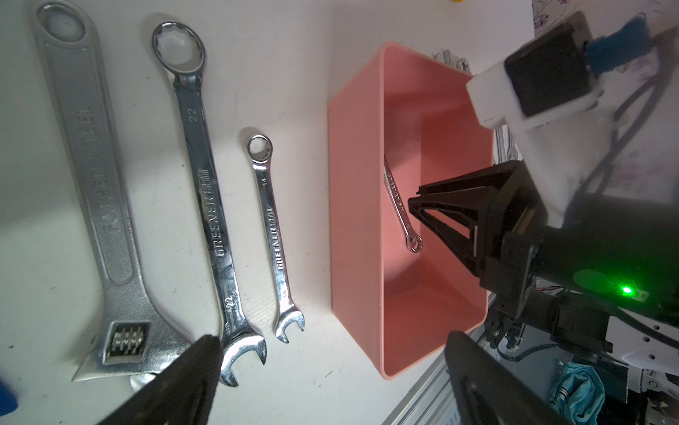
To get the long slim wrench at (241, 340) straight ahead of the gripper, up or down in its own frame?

down

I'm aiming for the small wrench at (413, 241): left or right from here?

right

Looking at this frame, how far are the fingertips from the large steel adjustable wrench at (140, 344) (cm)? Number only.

14.8

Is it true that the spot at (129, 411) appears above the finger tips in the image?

no

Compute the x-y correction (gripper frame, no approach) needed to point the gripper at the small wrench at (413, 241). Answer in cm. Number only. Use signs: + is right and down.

(9.9, 8.2)

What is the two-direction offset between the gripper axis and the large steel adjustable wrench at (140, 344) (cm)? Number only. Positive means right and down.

(-13.0, 5.8)

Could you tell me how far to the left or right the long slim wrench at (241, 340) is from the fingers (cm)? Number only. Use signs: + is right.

-7.9

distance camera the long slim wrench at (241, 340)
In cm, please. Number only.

19.8

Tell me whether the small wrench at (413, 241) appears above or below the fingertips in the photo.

above

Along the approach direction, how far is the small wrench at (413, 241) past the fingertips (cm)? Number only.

19.1

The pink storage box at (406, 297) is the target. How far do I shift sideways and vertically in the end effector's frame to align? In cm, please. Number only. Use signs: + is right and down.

(8.8, 13.4)

